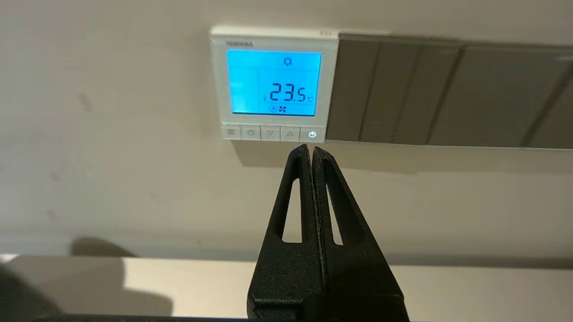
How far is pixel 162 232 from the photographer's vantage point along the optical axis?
0.365 meters

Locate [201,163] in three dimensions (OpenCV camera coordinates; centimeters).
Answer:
(-8.5, -0.3, 28.8)

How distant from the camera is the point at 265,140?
0.882 ft

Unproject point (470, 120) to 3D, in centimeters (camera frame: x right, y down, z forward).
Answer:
(14.7, -3.7, 23.3)

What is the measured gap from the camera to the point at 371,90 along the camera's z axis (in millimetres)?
220

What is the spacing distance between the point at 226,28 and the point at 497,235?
1.256 ft

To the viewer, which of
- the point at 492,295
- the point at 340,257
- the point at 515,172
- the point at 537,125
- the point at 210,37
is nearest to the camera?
the point at 340,257

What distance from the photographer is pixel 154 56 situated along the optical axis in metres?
0.218

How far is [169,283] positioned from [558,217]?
0.451 m

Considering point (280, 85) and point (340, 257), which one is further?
point (280, 85)

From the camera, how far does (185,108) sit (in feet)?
0.813

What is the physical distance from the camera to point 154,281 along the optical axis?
13.09 inches

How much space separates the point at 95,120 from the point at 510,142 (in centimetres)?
36.1

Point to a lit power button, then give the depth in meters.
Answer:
(312, 133), 0.241 meters

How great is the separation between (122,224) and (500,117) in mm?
408

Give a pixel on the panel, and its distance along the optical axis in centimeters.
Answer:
(274, 82), 21.4 centimeters

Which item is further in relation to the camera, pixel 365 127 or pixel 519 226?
pixel 519 226

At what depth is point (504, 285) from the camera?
341 mm

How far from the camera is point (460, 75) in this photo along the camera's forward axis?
211 millimetres
